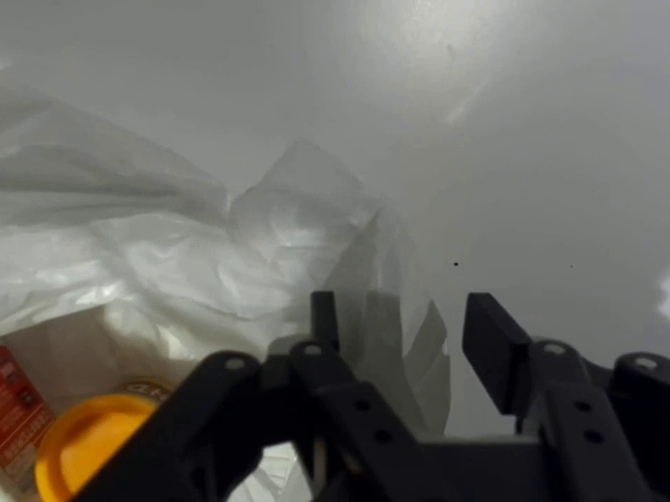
Which one is closer up, point (432, 89) or the plastic bag @ (168, 261)?

the plastic bag @ (168, 261)

I'd like to know which is nearer the camera: the orange tub @ (88, 440) or point (602, 256).

the orange tub @ (88, 440)

Which is more close to camera, point (31, 479) or point (173, 445)?

point (173, 445)

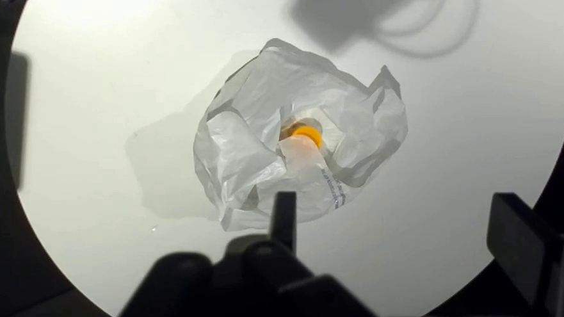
Which one is closer up, point (501, 136) or the orange container @ (308, 132)?

the orange container @ (308, 132)

I'd like to know which is nearer the camera: point (146, 244) or point (462, 224).

point (146, 244)

Which is more close to camera, point (342, 287) or point (308, 242)?

point (342, 287)

